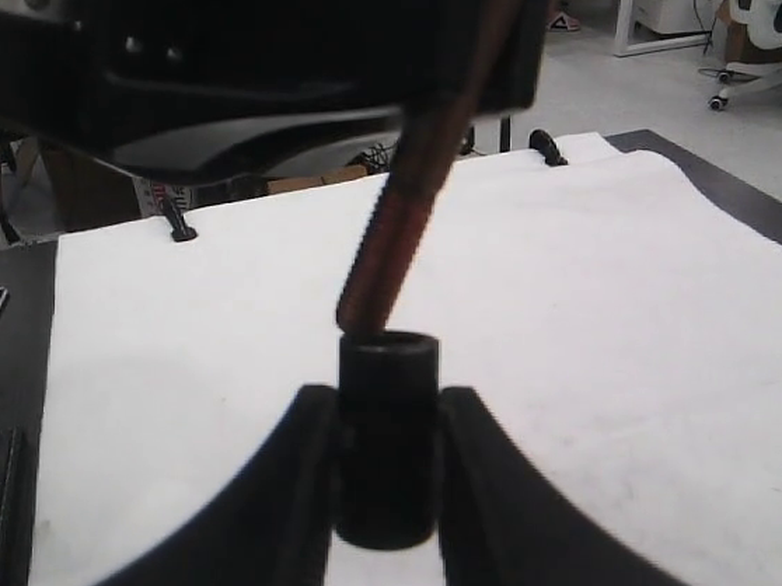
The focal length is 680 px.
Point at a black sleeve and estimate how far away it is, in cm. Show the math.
Position in the image: (387, 474)
Edge pixels: (387, 550), (389, 331)
Size in the image = √((389 − 387)² + (550 − 331)²) = 219 px
Physical size ≈ 3.3 cm
Distance from the camera = focal length × physical size ÷ size in the image = 680 × 3.3 ÷ 219 = 10.2 cm
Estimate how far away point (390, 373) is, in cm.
10.8
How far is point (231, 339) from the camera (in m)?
0.520
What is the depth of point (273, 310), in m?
0.549
